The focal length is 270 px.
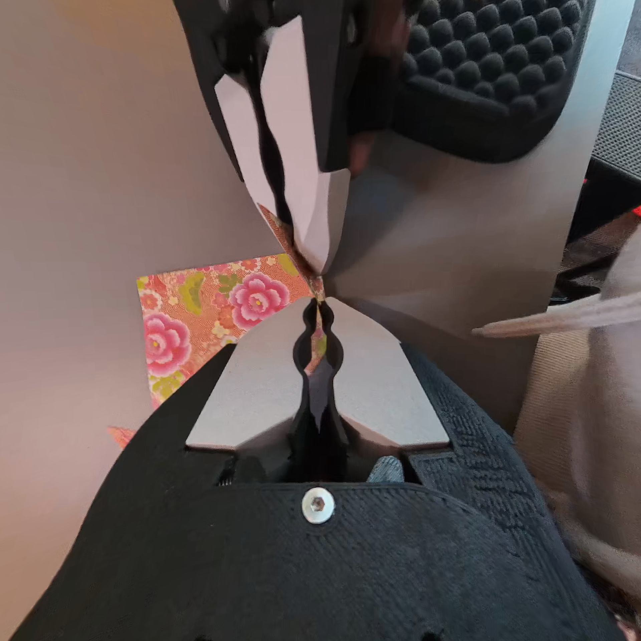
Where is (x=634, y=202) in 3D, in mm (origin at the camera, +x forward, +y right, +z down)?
(237, 276, -104)

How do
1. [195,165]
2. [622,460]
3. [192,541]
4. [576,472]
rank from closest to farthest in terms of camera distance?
[192,541] < [622,460] < [576,472] < [195,165]

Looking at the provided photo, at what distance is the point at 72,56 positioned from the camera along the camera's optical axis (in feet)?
0.56

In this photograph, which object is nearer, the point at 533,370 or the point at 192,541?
the point at 192,541

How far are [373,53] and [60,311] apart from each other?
0.624ft

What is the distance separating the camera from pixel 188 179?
0.16 m

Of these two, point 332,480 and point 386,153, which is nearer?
point 332,480

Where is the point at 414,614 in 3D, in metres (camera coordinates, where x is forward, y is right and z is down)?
(0.038, 0.013, 0.042)

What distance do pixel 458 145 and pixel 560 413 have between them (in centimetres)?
15.7

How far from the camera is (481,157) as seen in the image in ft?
0.55

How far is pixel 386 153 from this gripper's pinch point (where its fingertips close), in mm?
107

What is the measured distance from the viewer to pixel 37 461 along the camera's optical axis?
0.444 feet

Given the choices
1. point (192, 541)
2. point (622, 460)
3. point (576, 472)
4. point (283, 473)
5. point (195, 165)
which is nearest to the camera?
point (192, 541)

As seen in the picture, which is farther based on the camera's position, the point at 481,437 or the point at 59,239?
the point at 59,239

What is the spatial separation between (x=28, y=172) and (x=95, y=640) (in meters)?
0.23

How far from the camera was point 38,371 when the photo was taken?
5.60 inches

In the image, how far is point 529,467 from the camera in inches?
4.96

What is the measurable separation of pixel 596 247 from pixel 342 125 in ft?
4.24

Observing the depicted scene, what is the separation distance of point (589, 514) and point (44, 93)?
1.139ft

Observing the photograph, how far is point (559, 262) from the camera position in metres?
0.16

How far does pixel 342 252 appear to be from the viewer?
0.16m

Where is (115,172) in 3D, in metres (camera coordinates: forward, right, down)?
(0.161, -0.123, -0.089)

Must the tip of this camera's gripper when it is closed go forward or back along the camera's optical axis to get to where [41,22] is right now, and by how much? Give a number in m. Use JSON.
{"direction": "forward", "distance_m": 0.032}

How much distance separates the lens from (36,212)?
0.510ft

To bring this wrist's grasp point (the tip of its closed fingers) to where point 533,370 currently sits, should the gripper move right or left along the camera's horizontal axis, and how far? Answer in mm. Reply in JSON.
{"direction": "right", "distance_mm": 119}

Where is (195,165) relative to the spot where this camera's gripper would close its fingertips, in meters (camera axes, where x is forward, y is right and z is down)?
(0.020, -0.076, -0.085)
